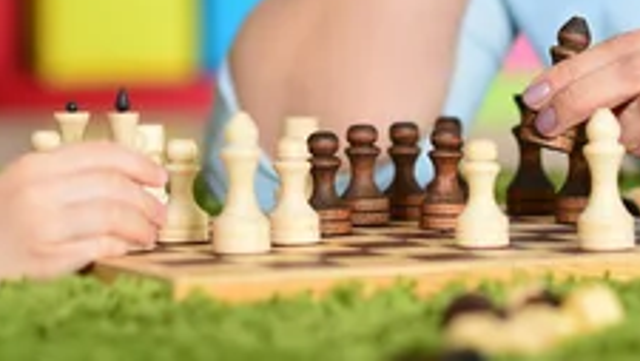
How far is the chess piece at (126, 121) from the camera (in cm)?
201.0
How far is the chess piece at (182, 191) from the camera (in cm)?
196.3
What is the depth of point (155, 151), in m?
2.00
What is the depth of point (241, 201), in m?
1.91
